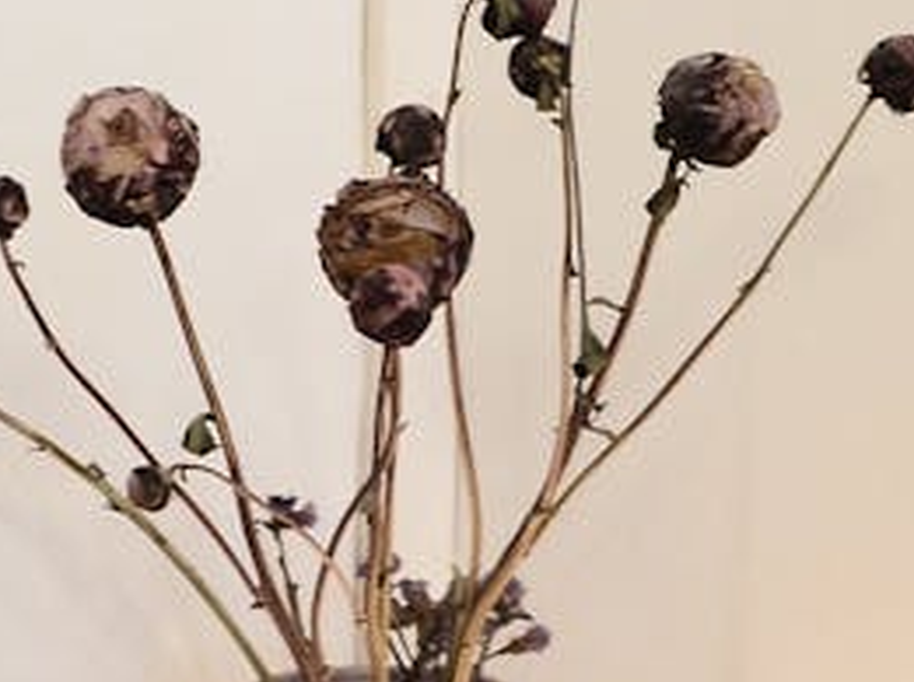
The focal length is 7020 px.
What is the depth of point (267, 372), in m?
1.917
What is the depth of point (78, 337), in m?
1.879
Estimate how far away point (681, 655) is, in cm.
187.1
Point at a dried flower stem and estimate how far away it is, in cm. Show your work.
Location: (653, 403)
Opposite edges: (446, 680), (866, 96)
Size in the image = √((866 − 446)² + (680 − 96)²) = 719 px
Real size ≈ 18.5 cm
Distance = focal length × real size ÷ size in the image = 7020 × 18.5 ÷ 719 = 180.6 cm
